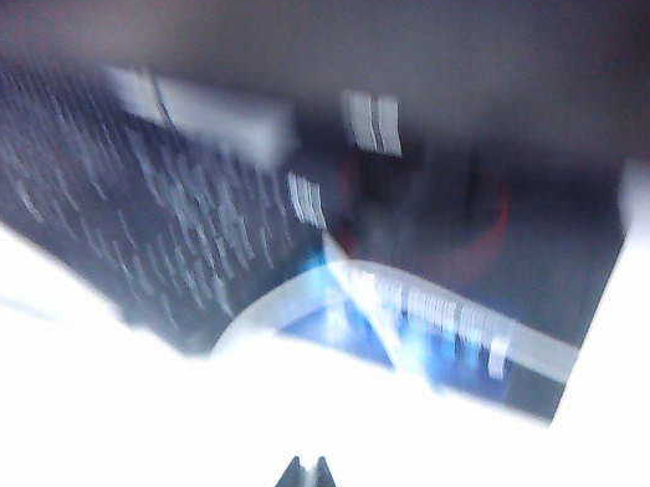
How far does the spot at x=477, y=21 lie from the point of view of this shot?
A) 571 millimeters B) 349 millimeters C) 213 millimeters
C
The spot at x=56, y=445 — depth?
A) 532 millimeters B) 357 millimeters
B
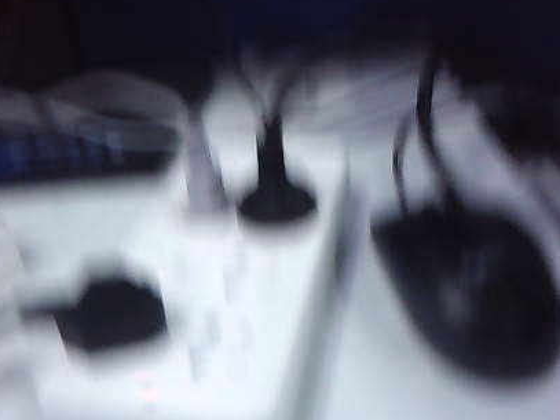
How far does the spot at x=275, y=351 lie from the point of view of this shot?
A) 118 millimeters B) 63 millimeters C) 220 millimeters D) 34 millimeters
C
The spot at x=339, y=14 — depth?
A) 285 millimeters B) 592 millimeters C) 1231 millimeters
B
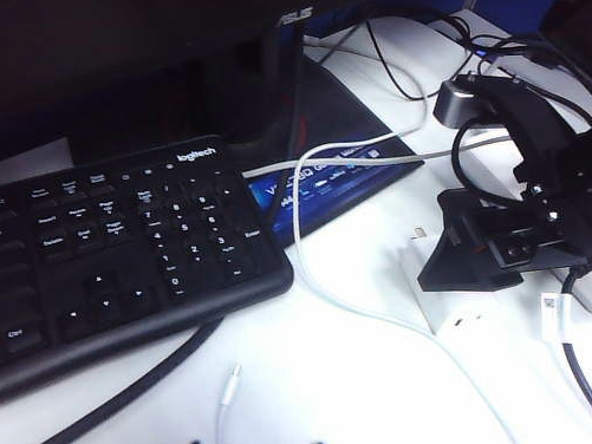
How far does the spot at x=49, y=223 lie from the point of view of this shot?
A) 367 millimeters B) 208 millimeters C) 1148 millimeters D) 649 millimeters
A
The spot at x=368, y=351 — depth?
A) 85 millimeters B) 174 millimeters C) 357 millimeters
C
